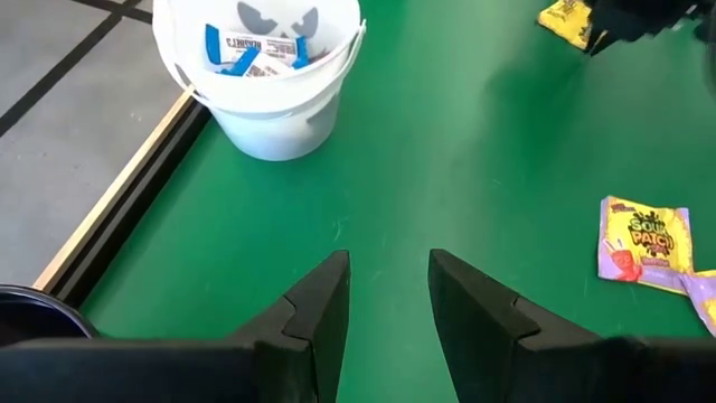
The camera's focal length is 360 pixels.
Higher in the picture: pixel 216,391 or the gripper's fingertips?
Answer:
the gripper's fingertips
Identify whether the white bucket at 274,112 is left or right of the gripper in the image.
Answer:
left
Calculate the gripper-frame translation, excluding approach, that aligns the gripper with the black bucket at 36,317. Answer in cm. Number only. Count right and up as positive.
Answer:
[-17.2, -5.9]
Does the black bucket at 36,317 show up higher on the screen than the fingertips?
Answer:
no
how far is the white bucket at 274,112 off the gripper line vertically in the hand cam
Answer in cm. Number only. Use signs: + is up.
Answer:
+2.9
